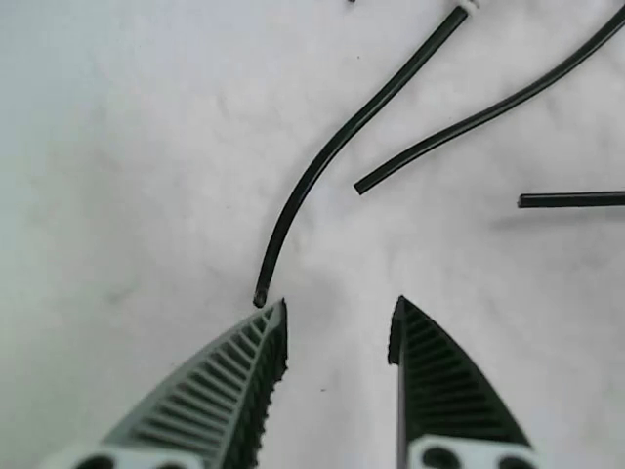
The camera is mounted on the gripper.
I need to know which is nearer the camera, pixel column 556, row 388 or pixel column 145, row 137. pixel column 556, row 388
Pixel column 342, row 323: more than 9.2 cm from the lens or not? yes
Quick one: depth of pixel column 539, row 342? 13.2 cm
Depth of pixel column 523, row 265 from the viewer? 13.3 cm
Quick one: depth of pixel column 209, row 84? 15.1 cm
